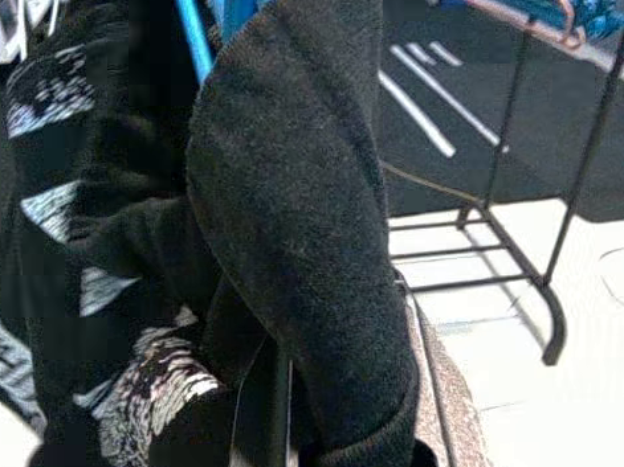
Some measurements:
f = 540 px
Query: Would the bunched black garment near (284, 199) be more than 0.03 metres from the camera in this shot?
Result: Yes.
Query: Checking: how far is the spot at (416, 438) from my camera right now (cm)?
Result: Its depth is about 6.6 centimetres.
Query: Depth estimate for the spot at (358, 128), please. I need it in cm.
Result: About 7.1 centimetres.
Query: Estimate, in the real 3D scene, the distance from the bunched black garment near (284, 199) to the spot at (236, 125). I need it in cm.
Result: About 1.2 centimetres apart.
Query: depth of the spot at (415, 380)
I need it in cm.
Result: The camera is 6.8 centimetres from the spot at (415, 380).
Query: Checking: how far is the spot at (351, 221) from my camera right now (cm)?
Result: About 6.9 centimetres from the camera.
